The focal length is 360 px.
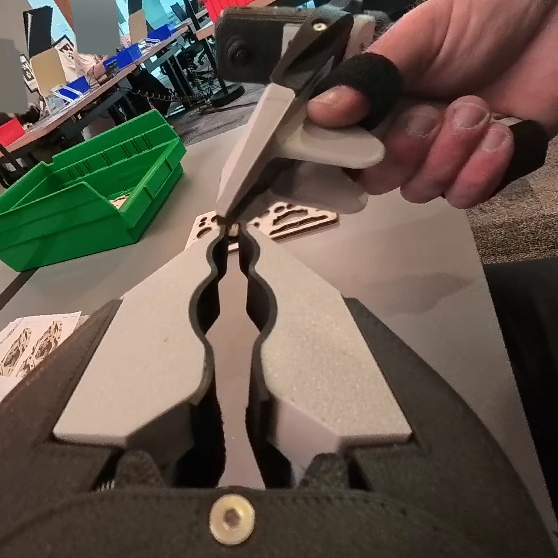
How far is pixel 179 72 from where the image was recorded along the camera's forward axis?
3797 millimetres

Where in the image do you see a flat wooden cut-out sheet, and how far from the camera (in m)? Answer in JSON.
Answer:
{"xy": [294, 220], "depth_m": 0.348}

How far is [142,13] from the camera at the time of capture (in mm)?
2984

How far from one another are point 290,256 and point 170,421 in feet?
0.204

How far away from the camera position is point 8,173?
2504mm

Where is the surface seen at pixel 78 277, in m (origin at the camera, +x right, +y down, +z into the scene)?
(-0.268, -0.004, 0.449)

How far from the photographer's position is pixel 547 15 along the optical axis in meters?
0.166

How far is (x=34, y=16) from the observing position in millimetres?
1912

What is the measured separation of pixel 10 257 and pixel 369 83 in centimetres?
58.1

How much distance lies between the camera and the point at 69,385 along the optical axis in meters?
0.068

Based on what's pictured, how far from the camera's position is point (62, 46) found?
8.746 feet

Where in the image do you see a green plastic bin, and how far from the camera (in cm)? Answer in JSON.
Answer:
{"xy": [78, 204], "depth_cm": 40.6}

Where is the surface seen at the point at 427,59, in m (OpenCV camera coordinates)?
(0.065, -0.100, 0.171)

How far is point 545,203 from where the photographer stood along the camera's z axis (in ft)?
3.889

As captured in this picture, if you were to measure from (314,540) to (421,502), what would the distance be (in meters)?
0.019
